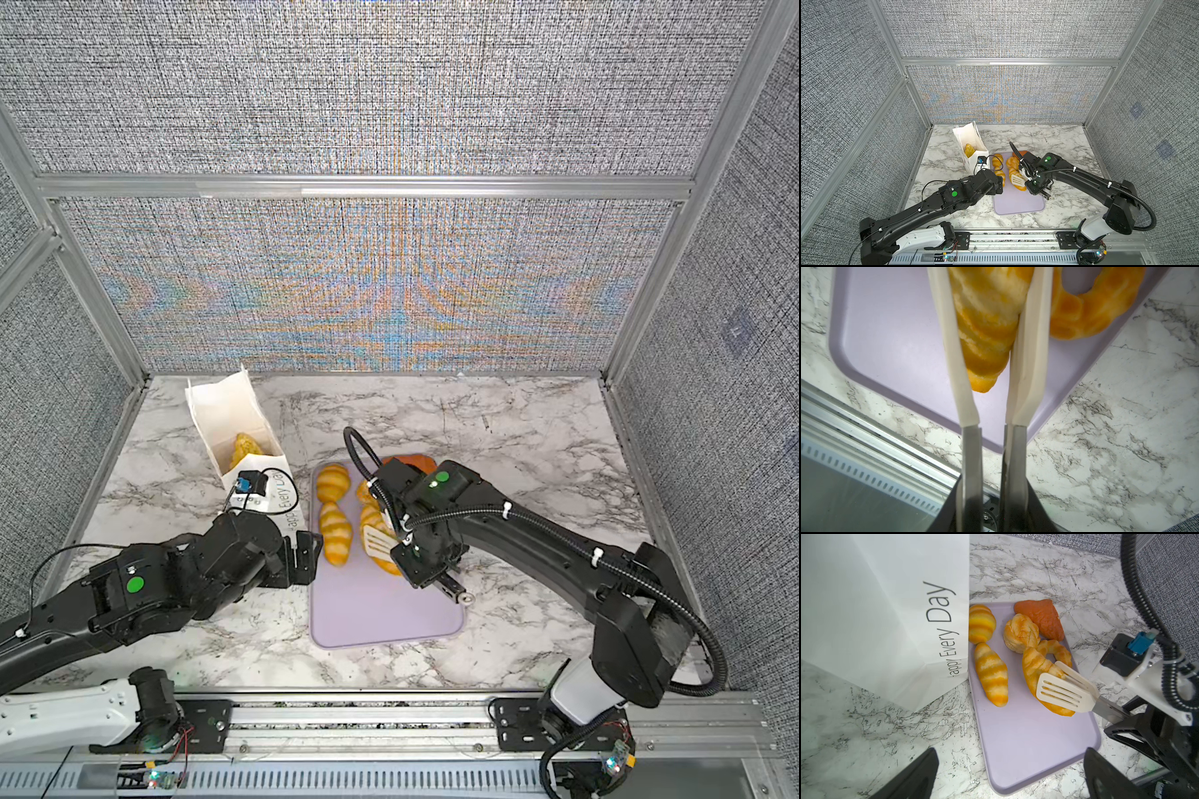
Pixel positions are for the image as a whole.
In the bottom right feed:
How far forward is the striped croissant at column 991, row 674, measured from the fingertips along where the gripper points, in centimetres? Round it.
20 cm.
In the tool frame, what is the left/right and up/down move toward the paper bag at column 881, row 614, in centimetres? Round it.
9 cm to the left, 7 cm up.
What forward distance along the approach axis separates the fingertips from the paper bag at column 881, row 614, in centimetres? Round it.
5 cm.
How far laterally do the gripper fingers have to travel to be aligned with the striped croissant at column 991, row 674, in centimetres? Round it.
3 cm to the left.
